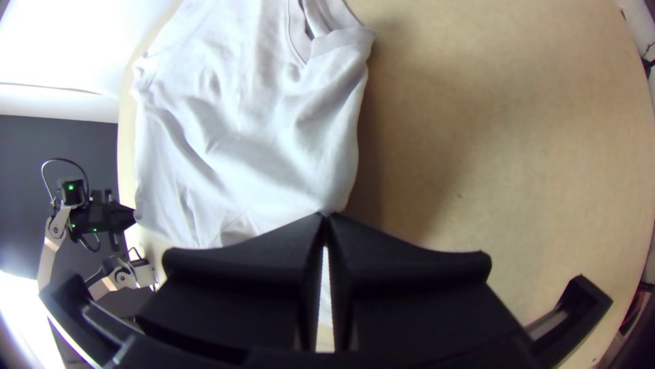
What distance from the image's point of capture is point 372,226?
0.186 meters

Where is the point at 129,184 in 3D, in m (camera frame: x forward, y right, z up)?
(0.488, -0.560, -0.082)

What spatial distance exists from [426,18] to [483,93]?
0.268ft

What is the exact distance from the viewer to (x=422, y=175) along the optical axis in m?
0.169

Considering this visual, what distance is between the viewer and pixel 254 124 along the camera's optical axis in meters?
0.226

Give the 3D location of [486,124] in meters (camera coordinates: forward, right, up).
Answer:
(0.146, 0.120, 0.024)

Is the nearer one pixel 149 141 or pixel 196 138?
pixel 196 138

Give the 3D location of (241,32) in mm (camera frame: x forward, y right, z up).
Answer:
(247, -105, 152)

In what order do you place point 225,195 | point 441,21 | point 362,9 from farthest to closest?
point 225,195 > point 362,9 > point 441,21

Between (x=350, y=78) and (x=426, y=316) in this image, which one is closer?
(x=426, y=316)

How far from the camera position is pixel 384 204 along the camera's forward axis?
7.17 inches

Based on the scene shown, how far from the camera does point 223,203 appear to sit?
251mm

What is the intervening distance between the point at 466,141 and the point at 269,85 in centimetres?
18.4

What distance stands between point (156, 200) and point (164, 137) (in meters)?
0.130

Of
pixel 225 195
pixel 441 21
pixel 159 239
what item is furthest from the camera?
pixel 159 239

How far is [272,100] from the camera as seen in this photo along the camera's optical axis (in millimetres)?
217

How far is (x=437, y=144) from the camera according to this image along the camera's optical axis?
0.164 metres

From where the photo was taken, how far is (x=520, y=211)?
0.427ft

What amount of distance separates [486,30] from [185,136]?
377mm

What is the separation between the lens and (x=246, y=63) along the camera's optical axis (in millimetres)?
234

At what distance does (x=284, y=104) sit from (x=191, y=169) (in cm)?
17.3

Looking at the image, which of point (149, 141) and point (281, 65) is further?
point (149, 141)

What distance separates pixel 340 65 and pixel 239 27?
0.568 feet
